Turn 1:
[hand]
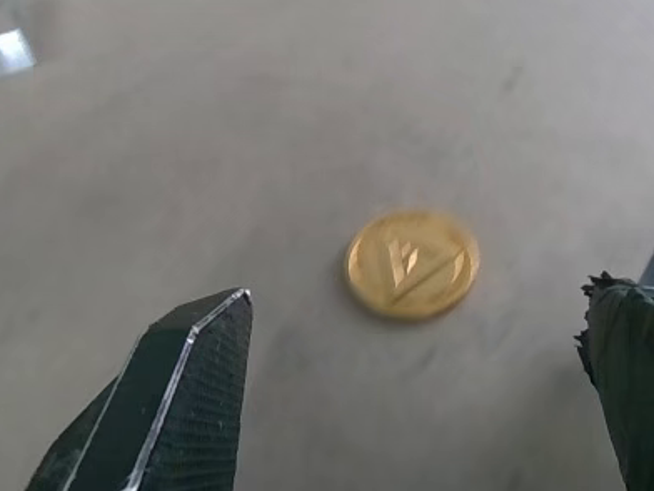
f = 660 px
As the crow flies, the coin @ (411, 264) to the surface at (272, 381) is 32 millimeters.
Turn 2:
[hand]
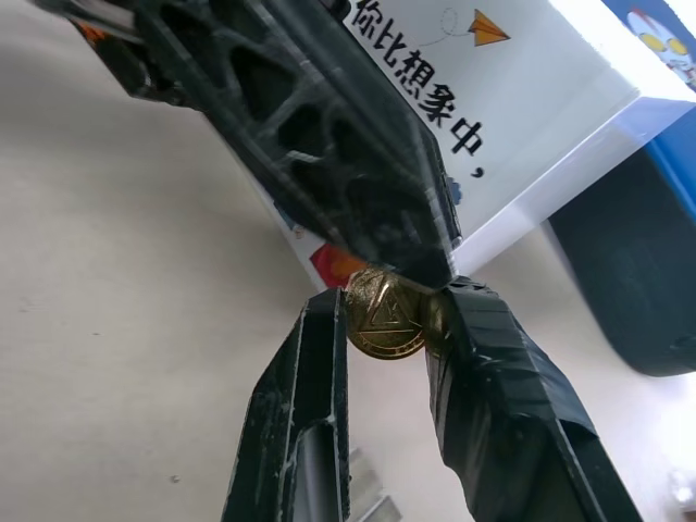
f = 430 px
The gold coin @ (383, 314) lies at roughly 97 millimeters from the camera.
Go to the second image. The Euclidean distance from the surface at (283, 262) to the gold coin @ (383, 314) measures 113 millimeters.
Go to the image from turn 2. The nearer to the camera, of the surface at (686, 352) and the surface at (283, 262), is the surface at (283, 262).
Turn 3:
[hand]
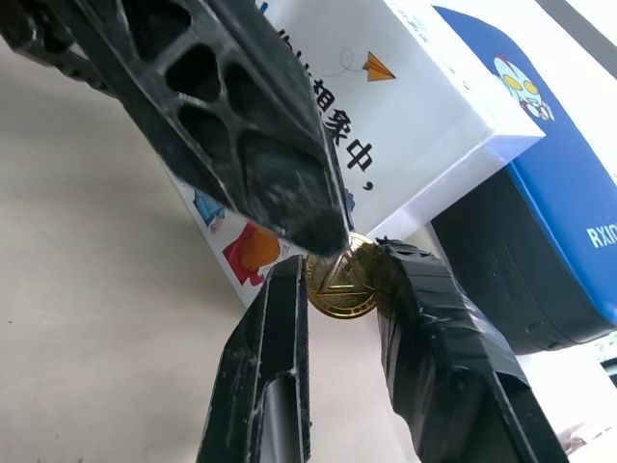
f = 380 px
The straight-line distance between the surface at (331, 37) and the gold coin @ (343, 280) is 94 millimeters.
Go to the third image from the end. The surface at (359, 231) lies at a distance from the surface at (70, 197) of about 60 millimeters.
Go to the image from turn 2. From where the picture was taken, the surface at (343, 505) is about 65 millimeters away.
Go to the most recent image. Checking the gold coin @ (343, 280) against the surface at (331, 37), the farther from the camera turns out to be the surface at (331, 37).
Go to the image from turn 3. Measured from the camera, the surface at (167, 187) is 207 millimeters away.
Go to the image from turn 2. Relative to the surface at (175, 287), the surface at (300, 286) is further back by 32 millimeters.
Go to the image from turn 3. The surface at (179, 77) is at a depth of 62 millimeters.
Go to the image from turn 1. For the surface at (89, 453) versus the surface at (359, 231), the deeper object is the surface at (359, 231).
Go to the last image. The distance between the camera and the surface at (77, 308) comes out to 145 millimeters.
